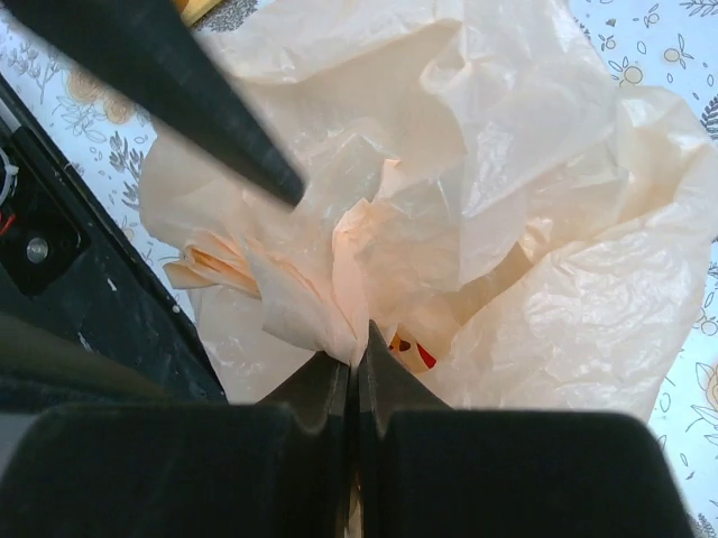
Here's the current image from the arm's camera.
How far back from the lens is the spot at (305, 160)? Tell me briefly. Approximately 128 millimetres.
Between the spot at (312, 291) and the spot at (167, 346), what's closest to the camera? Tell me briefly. I'd say the spot at (312, 291).
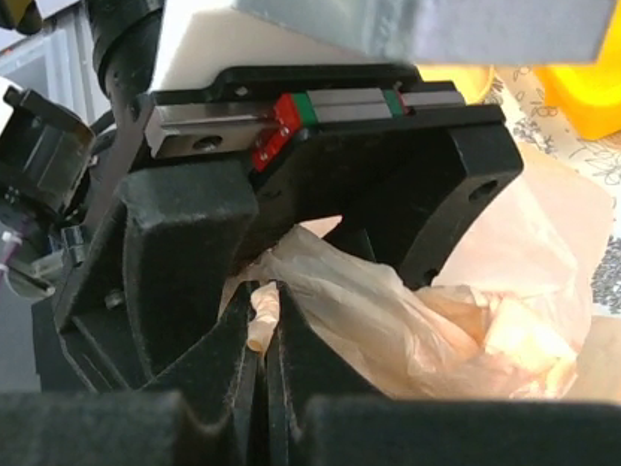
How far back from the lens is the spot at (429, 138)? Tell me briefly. Approximately 134 millimetres.
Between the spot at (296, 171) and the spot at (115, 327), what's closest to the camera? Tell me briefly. I'd say the spot at (296, 171).
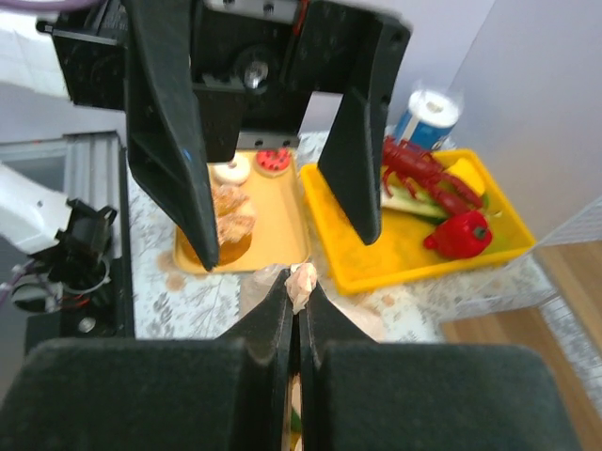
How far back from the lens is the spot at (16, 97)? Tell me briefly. Approximately 608 millimetres.
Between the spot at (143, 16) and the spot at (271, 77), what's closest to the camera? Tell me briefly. I'd say the spot at (143, 16).
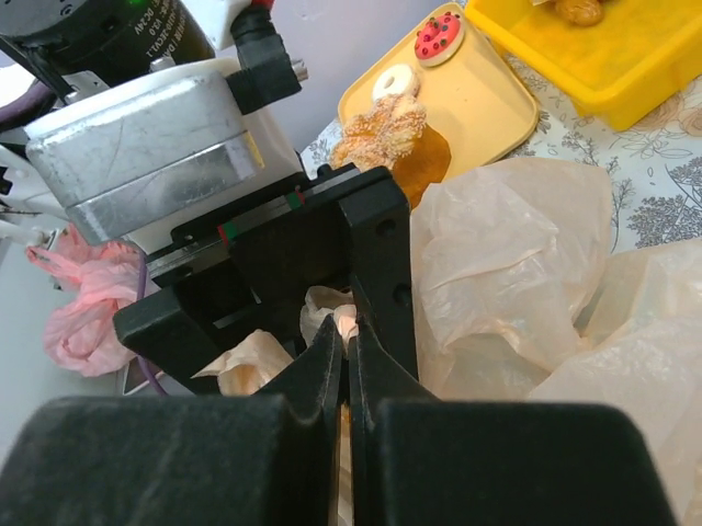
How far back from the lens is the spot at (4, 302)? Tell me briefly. Approximately 845 millimetres.
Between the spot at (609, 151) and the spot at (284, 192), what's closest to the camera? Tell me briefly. I'd say the spot at (284, 192).
